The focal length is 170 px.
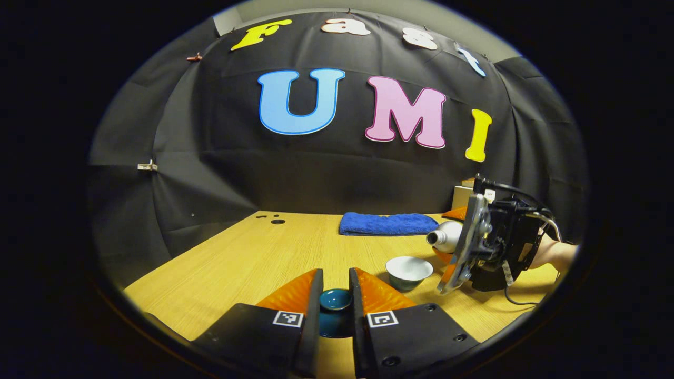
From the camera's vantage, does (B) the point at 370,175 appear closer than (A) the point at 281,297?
No

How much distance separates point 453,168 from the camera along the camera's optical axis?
63.8 cm

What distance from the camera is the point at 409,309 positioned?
0.204 feet

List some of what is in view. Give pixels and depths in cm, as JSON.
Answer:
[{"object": "wooden table", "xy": [253, 263], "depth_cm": 28.3}, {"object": "teal teacup lid", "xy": [336, 299], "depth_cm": 10.3}]

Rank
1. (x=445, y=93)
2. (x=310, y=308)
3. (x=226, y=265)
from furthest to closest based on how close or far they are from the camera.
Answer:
(x=445, y=93)
(x=226, y=265)
(x=310, y=308)

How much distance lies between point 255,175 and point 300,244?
375 mm

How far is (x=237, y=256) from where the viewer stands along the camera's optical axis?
11.68 inches

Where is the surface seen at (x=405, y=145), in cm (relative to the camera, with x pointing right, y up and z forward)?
(27.4, 21.2, 60.1)

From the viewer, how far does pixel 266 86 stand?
1.559 feet

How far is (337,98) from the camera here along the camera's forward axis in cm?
53.0

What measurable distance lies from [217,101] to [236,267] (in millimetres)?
705

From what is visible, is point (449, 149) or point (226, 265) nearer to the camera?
point (226, 265)

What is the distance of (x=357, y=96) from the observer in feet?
1.749

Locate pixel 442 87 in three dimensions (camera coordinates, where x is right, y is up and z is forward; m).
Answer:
(0.510, 0.572, 0.521)

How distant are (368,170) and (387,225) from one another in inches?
9.68

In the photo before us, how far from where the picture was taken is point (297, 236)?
0.462 metres

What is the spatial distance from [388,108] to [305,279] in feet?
2.165

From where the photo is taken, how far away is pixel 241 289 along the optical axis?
194 millimetres
